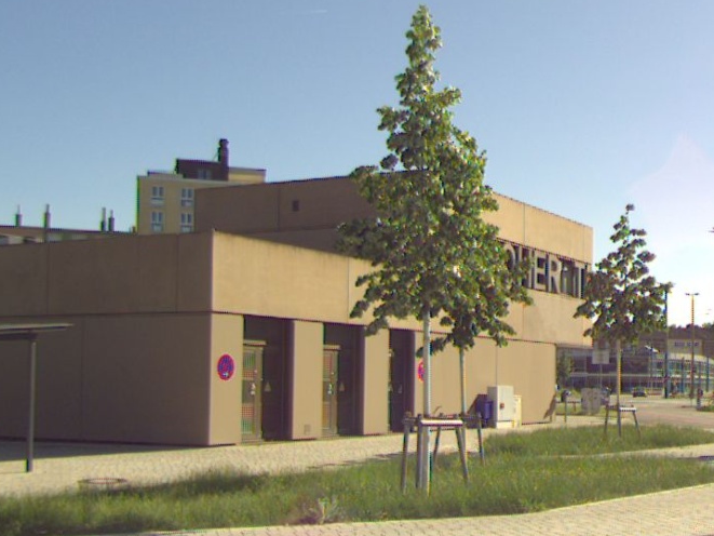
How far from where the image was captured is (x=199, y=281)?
24251mm

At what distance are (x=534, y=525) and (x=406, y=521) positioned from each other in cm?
142

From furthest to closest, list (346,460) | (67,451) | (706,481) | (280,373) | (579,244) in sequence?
1. (579,244)
2. (280,373)
3. (67,451)
4. (346,460)
5. (706,481)

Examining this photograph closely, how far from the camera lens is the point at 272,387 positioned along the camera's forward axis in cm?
2643

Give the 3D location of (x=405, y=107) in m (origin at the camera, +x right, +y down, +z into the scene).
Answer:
(0.65, -1.95, 13.75)

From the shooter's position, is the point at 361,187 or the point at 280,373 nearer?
the point at 361,187

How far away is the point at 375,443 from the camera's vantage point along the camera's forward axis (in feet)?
78.1

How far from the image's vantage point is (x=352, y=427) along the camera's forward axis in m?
28.4

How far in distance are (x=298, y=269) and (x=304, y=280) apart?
13.7 inches

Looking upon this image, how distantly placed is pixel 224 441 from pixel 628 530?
14.9 m

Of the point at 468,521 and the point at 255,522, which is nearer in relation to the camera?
the point at 468,521

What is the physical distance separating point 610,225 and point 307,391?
8.53m

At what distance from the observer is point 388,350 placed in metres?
30.8

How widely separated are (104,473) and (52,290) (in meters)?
10.7

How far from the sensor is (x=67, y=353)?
26356 mm

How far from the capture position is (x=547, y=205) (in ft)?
129

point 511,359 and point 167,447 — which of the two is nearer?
point 167,447

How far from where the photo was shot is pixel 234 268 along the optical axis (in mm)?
25027

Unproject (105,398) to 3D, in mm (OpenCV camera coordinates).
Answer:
(-5621, 2900, 25554)

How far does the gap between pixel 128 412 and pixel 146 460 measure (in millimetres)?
5193

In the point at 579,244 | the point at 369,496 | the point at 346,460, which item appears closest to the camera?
the point at 369,496

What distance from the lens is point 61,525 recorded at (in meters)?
11.4

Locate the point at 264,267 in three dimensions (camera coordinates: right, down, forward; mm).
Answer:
(-2074, 8, 25695)
